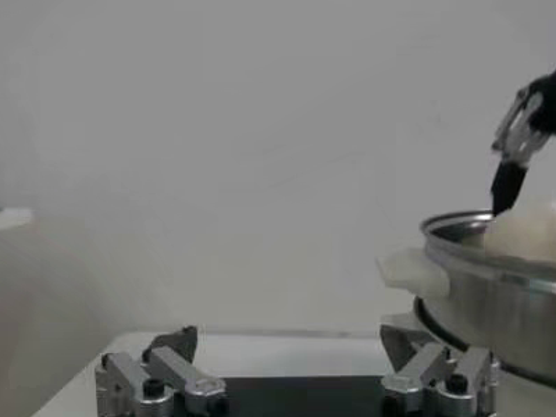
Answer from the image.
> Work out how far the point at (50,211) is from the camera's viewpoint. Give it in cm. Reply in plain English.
The depth is 72.4 centimeters.
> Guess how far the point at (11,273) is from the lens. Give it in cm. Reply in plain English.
I'd estimate 74.4 centimeters.
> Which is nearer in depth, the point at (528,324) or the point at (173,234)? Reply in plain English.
The point at (528,324).
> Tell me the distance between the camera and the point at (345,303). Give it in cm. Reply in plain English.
It's roughly 70.1 centimeters from the lens.
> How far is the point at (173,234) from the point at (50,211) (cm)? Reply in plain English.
Looks like 20.5 centimeters.
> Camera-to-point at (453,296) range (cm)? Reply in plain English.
It's 30.6 centimeters away.
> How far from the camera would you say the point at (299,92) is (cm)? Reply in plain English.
66.7 centimeters from the camera.
